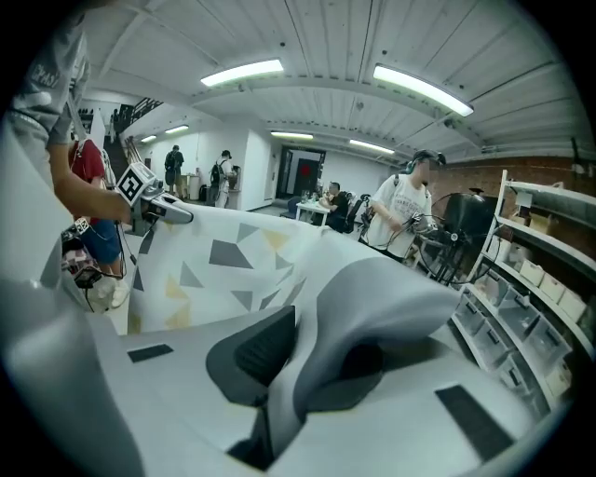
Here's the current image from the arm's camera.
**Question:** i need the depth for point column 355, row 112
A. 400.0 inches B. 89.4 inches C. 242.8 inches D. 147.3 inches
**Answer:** B

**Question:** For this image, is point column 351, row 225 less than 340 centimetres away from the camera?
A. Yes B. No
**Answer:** A

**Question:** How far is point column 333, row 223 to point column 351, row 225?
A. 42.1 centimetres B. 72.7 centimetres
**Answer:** A

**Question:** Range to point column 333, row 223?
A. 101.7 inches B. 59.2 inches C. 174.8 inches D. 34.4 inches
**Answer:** A

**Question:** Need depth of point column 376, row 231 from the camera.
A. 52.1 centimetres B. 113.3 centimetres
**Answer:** B

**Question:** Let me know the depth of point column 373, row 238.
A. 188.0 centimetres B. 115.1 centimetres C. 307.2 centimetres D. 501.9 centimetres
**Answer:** B

